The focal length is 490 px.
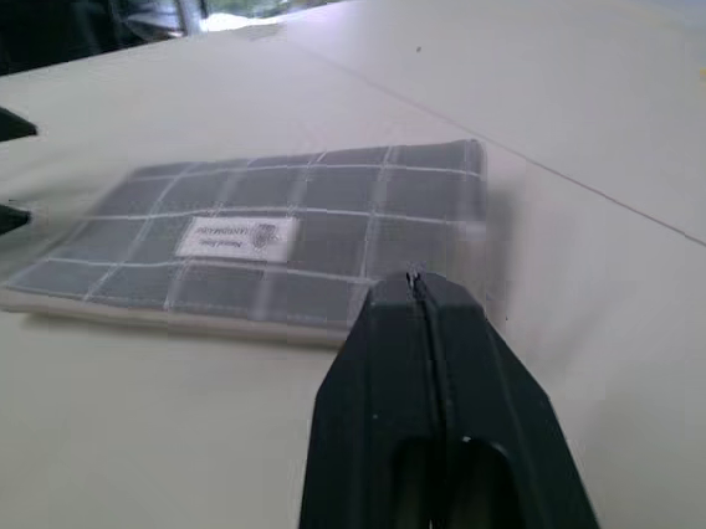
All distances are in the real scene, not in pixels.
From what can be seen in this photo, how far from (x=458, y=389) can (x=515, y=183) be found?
22.7cm

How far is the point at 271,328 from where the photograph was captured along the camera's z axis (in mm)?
188

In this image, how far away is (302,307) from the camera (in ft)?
0.628

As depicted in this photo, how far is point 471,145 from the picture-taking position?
257 mm

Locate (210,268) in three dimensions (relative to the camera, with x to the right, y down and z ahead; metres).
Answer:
(-0.061, 0.002, 0.214)

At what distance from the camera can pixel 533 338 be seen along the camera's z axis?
0.603 feet

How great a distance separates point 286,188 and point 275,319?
82 mm

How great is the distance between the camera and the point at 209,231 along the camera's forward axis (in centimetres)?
23.3

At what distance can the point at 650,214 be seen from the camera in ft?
0.773

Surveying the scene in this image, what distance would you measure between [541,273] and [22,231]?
0.280m

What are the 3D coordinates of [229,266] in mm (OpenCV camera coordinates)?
(-53, 1, 212)

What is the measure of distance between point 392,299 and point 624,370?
13.0 cm

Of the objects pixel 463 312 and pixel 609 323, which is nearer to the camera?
pixel 463 312

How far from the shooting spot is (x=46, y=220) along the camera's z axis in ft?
0.941

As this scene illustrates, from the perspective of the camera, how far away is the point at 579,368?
17.1 centimetres

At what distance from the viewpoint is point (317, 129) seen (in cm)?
36.4

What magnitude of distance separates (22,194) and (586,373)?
33.6cm

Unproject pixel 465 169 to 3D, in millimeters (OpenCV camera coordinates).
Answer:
(55, -47, 240)

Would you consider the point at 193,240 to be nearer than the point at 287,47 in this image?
Yes

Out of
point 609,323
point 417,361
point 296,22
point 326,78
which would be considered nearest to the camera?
point 417,361

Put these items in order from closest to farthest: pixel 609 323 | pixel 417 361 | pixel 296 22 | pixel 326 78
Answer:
pixel 417 361, pixel 609 323, pixel 326 78, pixel 296 22

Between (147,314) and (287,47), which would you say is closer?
(147,314)

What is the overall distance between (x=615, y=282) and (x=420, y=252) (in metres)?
0.083
